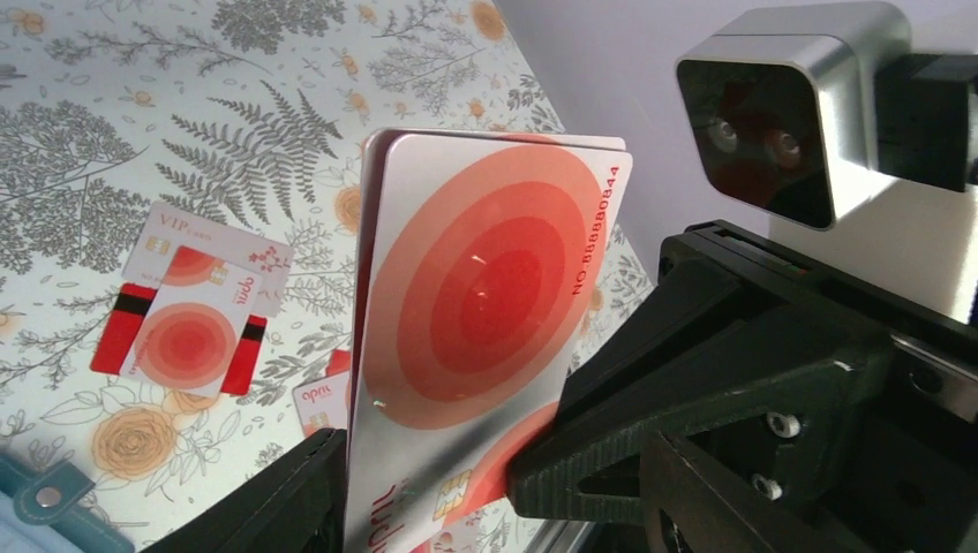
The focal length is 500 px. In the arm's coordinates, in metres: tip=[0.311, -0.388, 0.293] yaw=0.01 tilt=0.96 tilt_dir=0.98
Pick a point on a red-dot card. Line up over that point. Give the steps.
Red-dot card: pixel (185, 345)
Spot straight below the gripper: (475, 454)
Error right in the image ≈ -0.027 m
Error up in the image ≈ 0.057 m
Image right, in the arm's axes = (cos(yaw), sin(yaw)) = (cos(0.01), sin(0.01)) = (1.000, 0.010)
Image up, in the arm's axes = (-sin(yaw), cos(yaw)) = (-0.010, 1.000)
Move = error right × image right + error up × image up = -0.027 × (1.000, 0.010) + 0.057 × (-0.010, 1.000) = (-0.028, 0.057) m
Target = tip + move = (0.311, -0.388) + (-0.028, 0.057) = (0.283, -0.331) m
Length of the move = √((-0.028)² + 0.057²) = 0.064 m
Lined up to begin with (within 0.02 m)? 0.064 ≥ 0.02, so no
